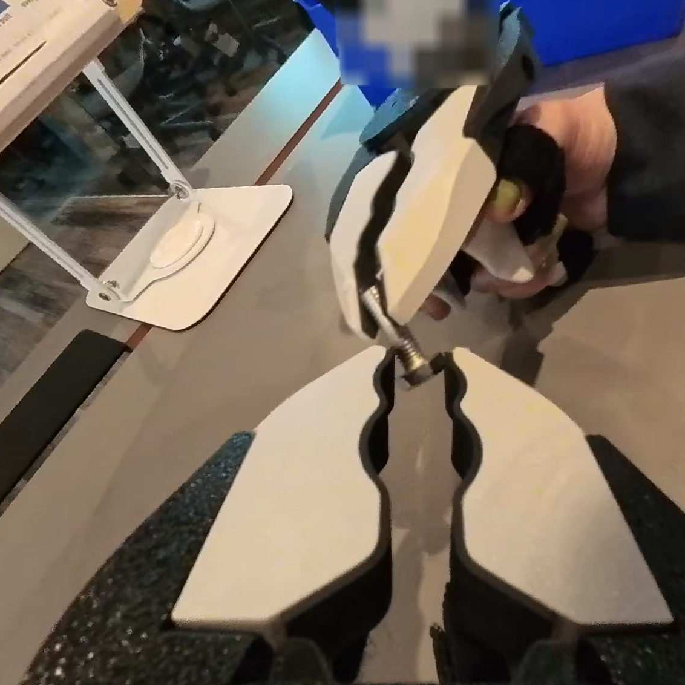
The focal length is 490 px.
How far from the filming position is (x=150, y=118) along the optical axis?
3000mm

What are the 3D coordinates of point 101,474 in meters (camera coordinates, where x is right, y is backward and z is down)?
(-0.163, -0.367, 0.097)

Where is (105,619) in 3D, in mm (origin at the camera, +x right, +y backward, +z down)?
(-30, -66, 37)

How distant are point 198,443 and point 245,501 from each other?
263mm

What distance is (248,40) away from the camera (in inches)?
132.18

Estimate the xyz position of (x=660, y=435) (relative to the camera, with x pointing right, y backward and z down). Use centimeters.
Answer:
(12.9, -17.5, 3.8)

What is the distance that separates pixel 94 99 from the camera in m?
2.844

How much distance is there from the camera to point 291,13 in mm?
3286

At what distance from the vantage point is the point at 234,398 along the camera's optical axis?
338 mm

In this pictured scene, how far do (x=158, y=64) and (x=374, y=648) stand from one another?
343.6 centimetres

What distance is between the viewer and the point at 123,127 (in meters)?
3.013

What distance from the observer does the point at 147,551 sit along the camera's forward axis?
7.5cm

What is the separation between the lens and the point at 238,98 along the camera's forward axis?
316.3 cm

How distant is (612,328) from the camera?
21.5 cm
